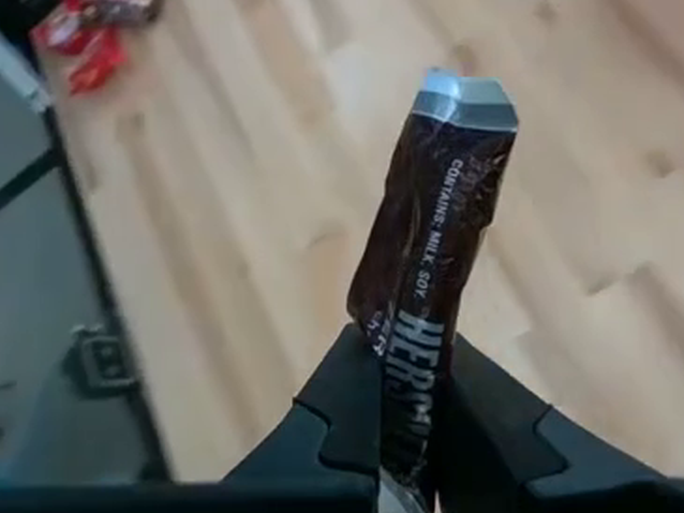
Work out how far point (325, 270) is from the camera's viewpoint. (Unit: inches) 19.2 in
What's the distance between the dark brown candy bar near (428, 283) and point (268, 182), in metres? 0.453 m
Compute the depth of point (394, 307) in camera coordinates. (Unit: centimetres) 8.9 cm
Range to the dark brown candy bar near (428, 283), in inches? 3.3 in
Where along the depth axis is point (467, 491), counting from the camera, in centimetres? 7.7 cm
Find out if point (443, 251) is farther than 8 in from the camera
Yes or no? no
